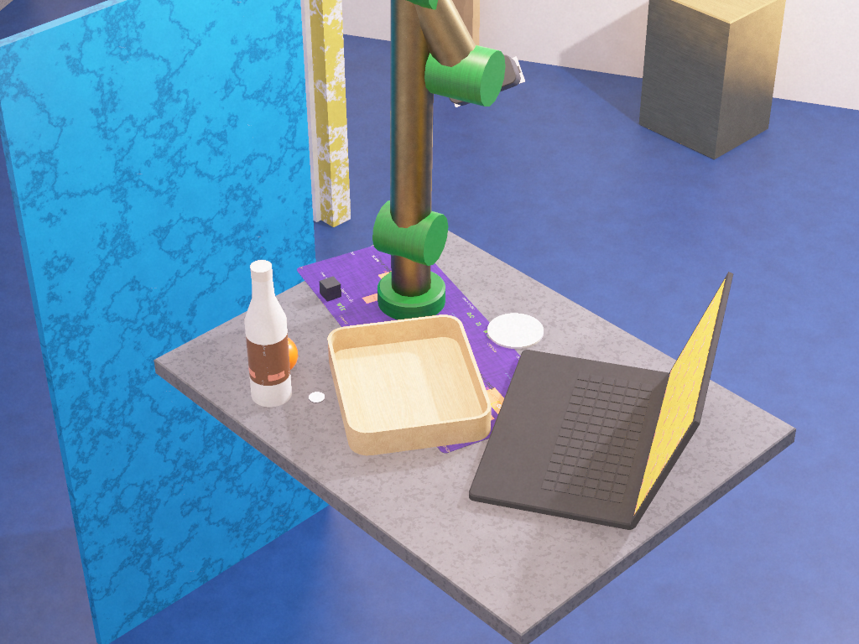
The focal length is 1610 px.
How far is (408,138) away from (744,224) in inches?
86.87

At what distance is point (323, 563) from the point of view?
11.051 ft

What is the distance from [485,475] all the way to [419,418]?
0.535 feet

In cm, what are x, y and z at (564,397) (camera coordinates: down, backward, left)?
(11.1, -236.4, -19.8)

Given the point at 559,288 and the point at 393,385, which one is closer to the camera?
the point at 393,385

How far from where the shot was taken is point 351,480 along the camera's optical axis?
7.355ft

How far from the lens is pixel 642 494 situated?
2.16 m

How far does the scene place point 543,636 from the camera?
320.3cm

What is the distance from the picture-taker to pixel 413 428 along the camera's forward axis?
2.27 m

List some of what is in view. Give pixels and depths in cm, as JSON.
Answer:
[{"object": "bottle", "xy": [267, 340], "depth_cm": 229.8}, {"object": "cube", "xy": [330, 288], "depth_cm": 256.9}]

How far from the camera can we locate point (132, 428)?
9.751 feet

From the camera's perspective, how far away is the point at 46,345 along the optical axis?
273.6 centimetres

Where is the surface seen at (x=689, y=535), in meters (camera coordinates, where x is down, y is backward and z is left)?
(0.453, -3.428, -0.551)

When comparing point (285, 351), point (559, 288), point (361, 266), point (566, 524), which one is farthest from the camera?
point (559, 288)

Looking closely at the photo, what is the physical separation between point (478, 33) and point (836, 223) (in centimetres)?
132.3

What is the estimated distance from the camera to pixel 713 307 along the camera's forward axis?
7.440 ft

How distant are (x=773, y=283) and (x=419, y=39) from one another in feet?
6.92

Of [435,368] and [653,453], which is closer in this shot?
[653,453]
